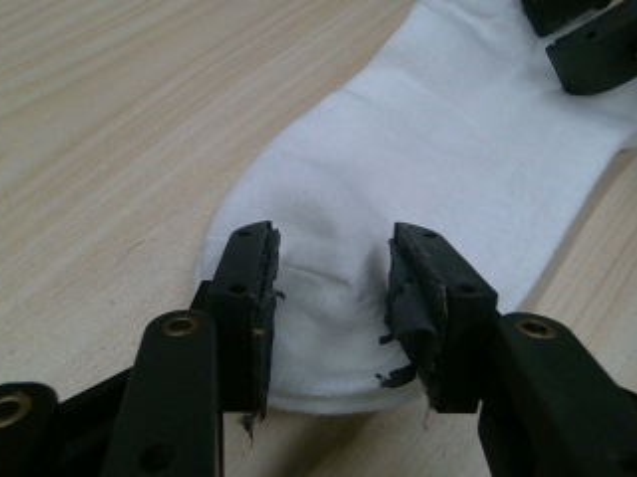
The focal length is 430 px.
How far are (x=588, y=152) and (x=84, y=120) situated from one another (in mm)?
161

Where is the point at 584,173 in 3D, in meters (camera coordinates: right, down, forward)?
(0.076, -0.019, 0.128)

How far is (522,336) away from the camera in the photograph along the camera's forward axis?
0.067 meters

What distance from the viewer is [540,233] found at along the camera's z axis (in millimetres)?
113

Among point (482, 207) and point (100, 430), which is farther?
point (482, 207)

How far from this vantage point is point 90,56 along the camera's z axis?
15.8 cm

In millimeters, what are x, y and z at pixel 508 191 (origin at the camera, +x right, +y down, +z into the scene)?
(52, -13, 120)

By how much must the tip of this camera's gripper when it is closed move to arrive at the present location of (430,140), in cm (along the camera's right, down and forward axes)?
(2.9, -3.7, 1.6)

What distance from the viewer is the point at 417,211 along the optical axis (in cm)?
11.4

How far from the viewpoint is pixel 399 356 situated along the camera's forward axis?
92mm

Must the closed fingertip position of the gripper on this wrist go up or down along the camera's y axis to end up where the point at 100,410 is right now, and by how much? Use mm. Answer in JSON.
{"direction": "down", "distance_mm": 18}

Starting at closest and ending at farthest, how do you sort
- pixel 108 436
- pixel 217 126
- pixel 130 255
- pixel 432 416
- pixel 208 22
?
pixel 108 436 < pixel 432 416 < pixel 130 255 < pixel 217 126 < pixel 208 22

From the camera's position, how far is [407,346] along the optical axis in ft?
0.266

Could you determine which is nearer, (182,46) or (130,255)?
(130,255)

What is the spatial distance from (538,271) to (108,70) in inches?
6.17

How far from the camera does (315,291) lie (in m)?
0.096

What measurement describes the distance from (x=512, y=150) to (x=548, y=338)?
7.9 cm

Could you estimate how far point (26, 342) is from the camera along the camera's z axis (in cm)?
10.5

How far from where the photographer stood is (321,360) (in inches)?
3.58

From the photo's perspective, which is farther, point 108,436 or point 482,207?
point 482,207

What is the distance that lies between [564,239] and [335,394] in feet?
0.263

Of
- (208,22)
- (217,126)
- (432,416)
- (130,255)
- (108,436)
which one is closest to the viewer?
(108,436)

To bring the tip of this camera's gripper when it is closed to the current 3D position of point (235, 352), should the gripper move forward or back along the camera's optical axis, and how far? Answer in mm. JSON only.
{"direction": "back", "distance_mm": 42}

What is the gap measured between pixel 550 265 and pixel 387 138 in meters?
0.057

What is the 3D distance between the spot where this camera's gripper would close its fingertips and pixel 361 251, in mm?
15

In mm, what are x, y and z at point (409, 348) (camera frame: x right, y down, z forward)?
(17, 21, 81)

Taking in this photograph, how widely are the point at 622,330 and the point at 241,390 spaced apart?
104mm
